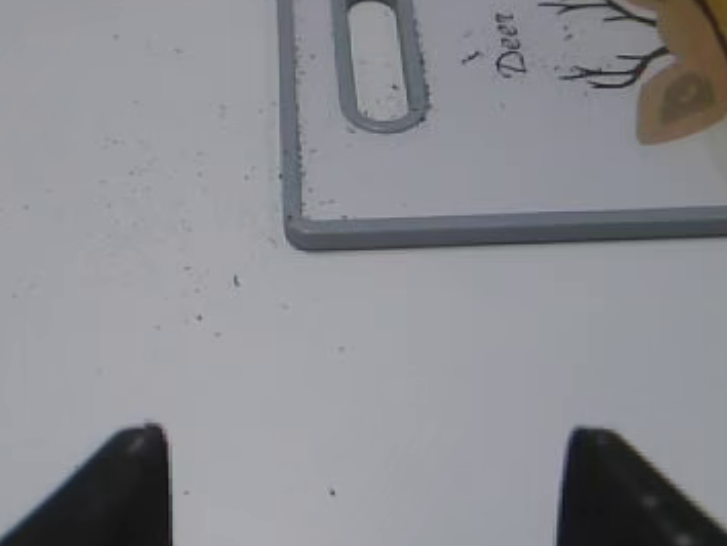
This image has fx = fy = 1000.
3D distance between the surface at (113, 52) and the surface at (288, 177)	126 mm
the surface at (395, 212) distance from lens	429 mm
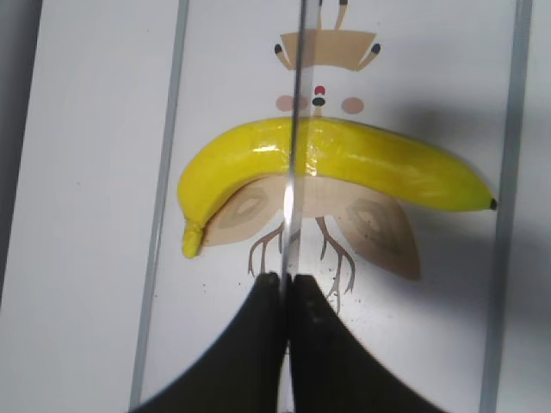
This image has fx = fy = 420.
3D distance between the surface at (486, 314) and the surface at (63, 230)	296 mm
the surface at (368, 120) distance from lens	253 mm
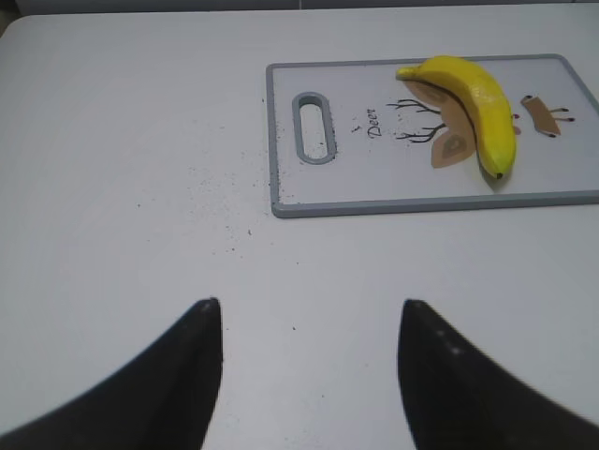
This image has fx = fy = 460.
3D distance between the surface at (139, 349) and the surface at (582, 239)	378 mm
the surface at (424, 407) distance from lens	98 mm
